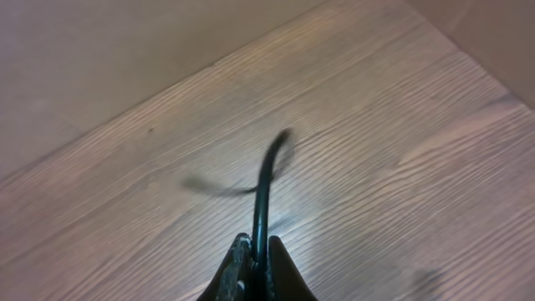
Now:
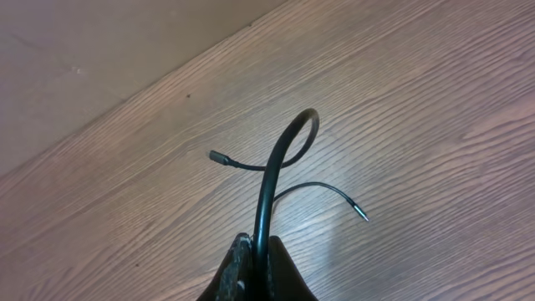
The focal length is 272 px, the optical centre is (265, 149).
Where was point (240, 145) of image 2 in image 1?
[201, 176]
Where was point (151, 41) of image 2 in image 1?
[115, 78]
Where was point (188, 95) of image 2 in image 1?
[151, 129]
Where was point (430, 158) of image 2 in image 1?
[373, 182]
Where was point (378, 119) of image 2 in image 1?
[327, 149]
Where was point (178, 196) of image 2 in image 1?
[138, 229]
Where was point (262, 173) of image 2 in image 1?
[223, 202]
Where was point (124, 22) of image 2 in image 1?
[89, 61]
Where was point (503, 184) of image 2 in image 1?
[432, 202]
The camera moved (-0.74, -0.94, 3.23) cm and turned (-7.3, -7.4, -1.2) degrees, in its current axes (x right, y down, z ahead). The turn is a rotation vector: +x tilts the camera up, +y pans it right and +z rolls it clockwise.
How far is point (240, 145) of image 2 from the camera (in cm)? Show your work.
Same point in image 1: (201, 176)
Lens distortion: small
With the camera's turn undone = (201, 176) rotated by (7.3, 7.4, 1.2) degrees = (237, 140)
Parallax in y = 140 - 145 = -5 px, too small to triangulate
Depth: about 47.8 cm
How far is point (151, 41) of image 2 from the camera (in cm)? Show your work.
Same point in image 1: (115, 78)
Lens distortion: small
With the camera's turn undone = (115, 78) rotated by (7.3, 7.4, 1.2) degrees = (155, 42)
Parallax in x = 155 - 151 = 4 px, too small to triangulate
Depth: about 46.9 cm
